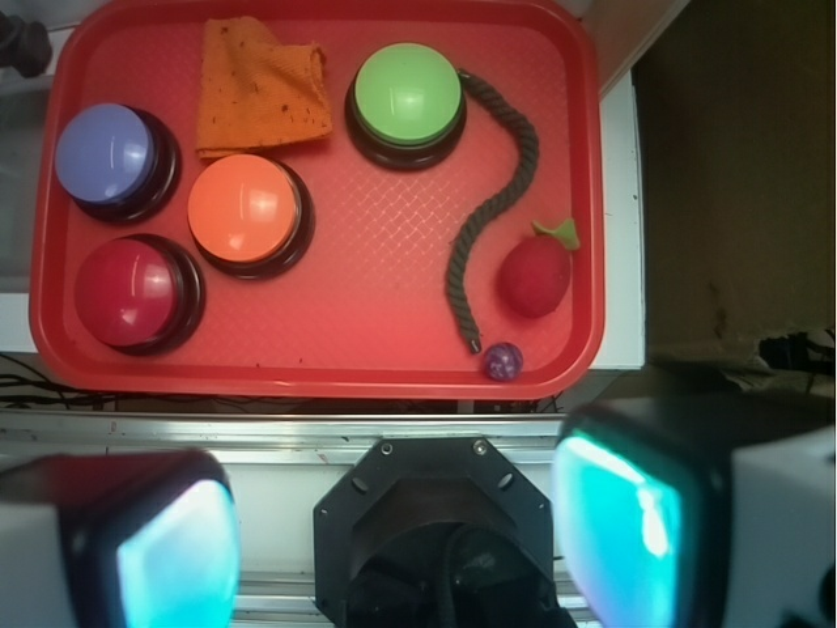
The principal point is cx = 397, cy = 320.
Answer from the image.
pos of the red strawberry toy relative to cam, x right, y forward, z up, in millimeters
(88, 269, 30)

Where in 3D space is the small purple ball, relative to the camera? Use the camera axes x right, y forward, z up and give the answer in millimeters.
(69, 281, -28)

